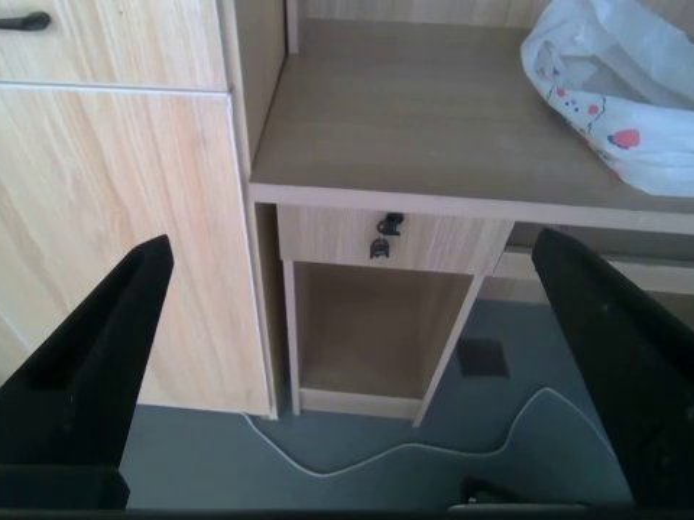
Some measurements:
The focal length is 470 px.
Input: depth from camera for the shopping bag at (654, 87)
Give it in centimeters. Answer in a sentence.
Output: The shopping bag at (654, 87) appears at a camera distance of 65.1 centimeters.
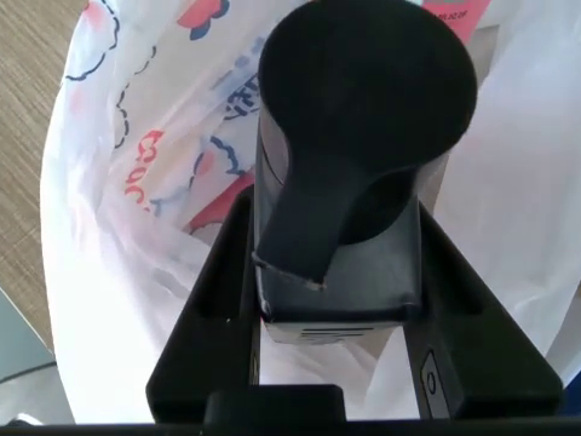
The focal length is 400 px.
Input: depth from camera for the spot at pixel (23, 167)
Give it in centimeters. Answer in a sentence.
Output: The spot at pixel (23, 167) appears at a camera distance of 23.0 centimeters.
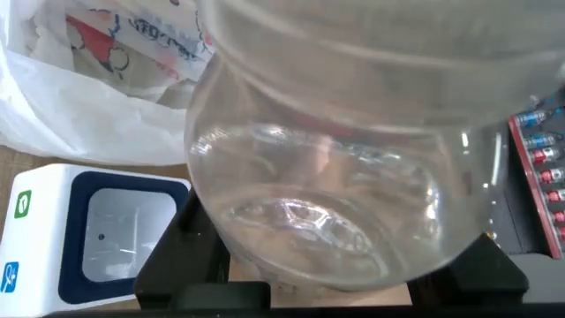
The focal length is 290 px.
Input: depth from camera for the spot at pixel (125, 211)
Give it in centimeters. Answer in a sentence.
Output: The spot at pixel (125, 211) appears at a camera distance of 22.6 centimeters.
